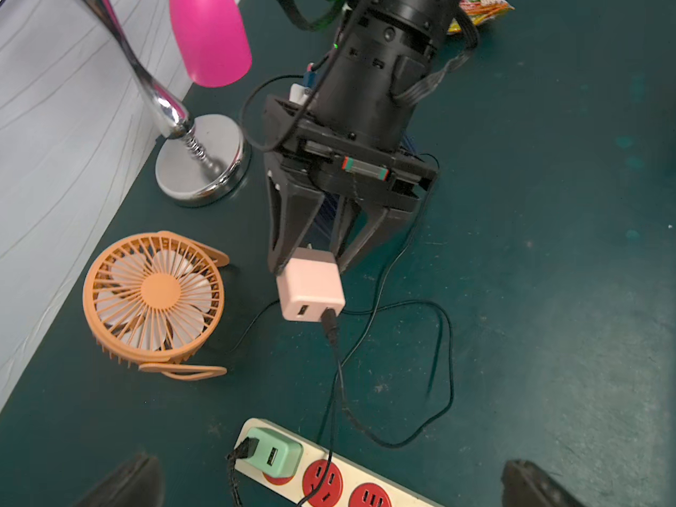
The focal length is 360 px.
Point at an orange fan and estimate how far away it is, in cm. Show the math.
Pixel: (154, 286)
Endpoints: (153, 371), (156, 233)
Size in the image = √((156 - 153)² + (371 - 233)²) = 138 px
Actual size ≈ 13.5 cm
Depth = focal length · actual size / size in the image = 360 · 13.5 / 138 = 35.2 cm
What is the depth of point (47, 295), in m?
0.485
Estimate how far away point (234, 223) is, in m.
0.482
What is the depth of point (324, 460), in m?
0.324
